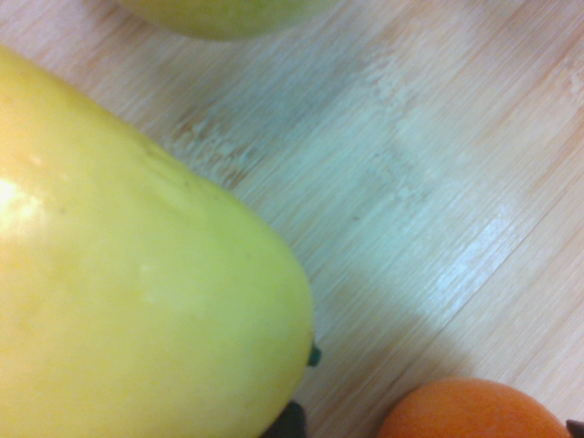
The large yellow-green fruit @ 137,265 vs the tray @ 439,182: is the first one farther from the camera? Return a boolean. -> False
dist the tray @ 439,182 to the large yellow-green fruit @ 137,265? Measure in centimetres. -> 9.7 centimetres
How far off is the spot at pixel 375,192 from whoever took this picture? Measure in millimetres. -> 145 millimetres
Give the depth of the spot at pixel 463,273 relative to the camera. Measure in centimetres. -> 15.5 centimetres
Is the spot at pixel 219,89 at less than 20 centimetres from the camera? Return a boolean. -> True
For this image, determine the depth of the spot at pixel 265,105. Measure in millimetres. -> 133 millimetres
